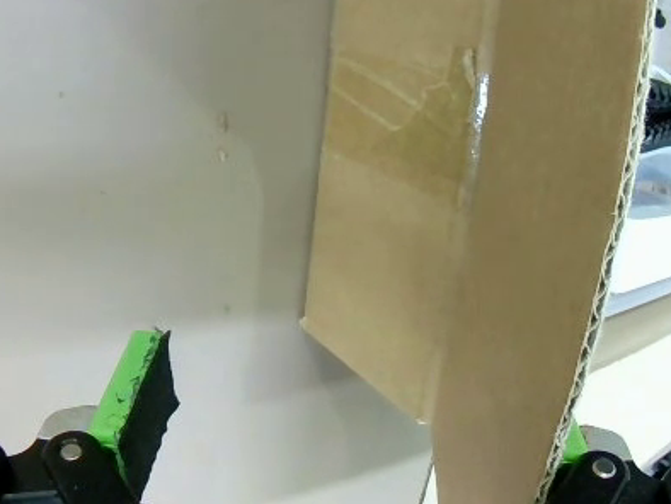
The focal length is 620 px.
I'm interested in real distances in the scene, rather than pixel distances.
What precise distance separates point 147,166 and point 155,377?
0.494 feet

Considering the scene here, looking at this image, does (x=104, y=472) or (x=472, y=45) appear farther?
(x=472, y=45)

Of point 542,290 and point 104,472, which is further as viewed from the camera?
point 542,290

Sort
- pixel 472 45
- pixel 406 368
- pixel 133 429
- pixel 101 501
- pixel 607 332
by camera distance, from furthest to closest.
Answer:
1. pixel 607 332
2. pixel 406 368
3. pixel 472 45
4. pixel 133 429
5. pixel 101 501

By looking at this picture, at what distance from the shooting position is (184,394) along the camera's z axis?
0.304m

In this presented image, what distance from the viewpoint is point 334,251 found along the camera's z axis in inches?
11.54

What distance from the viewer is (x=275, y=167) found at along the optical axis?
0.952 feet

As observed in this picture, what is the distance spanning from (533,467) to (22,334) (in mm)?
220

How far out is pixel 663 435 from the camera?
429mm

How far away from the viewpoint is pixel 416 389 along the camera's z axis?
0.810 ft

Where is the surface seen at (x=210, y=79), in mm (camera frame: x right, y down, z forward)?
(-54, -75, 258)

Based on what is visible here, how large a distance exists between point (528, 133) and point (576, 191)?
0.096 feet

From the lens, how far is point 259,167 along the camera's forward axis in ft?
0.937

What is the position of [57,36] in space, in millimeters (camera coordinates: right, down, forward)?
(-109, -84, 216)

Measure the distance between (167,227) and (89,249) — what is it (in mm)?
37

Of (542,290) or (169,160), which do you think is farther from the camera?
(169,160)

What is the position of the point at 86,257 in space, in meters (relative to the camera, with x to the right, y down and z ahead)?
(-0.108, 0.004, 0.253)

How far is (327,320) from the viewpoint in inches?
12.05

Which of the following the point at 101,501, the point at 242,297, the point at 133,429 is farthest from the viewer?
the point at 242,297

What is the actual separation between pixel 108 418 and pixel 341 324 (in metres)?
0.191

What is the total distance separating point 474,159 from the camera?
0.632 ft

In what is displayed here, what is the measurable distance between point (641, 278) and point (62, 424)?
38.1 centimetres

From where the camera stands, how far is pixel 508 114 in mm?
155
